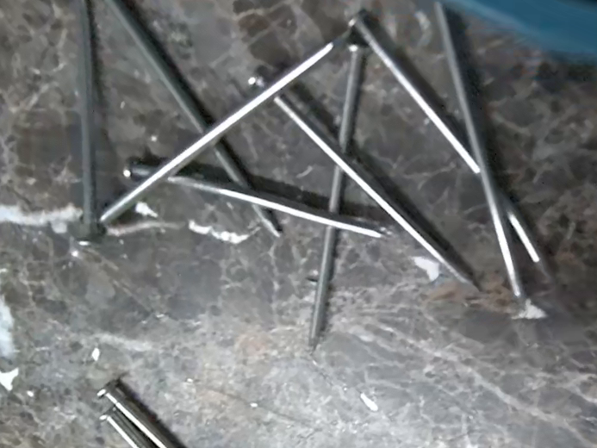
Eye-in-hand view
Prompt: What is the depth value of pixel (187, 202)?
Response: around 17.2 cm

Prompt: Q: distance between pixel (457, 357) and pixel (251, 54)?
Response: around 9.0 cm

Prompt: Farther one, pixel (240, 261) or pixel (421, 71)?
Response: pixel (240, 261)

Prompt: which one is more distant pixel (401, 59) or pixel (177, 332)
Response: pixel (177, 332)

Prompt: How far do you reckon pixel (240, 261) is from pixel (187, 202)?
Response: around 2.1 cm

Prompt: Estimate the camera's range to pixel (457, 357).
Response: around 14.8 cm

